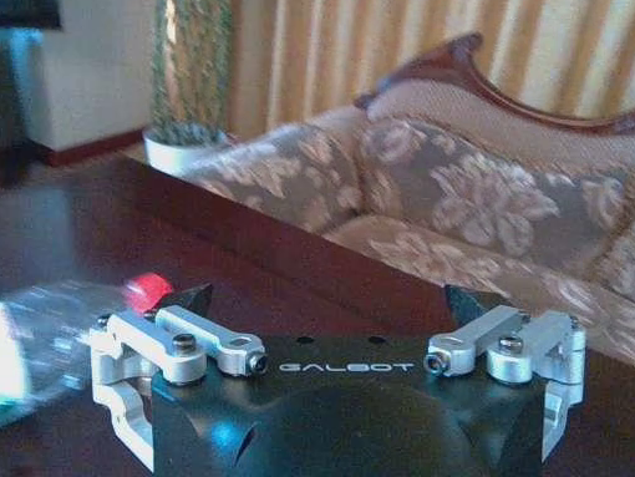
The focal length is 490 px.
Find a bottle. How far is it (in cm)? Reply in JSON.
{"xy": [14, 358], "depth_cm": 24.1}
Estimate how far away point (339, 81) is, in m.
2.33
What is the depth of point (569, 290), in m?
1.10
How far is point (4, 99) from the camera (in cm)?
211.0
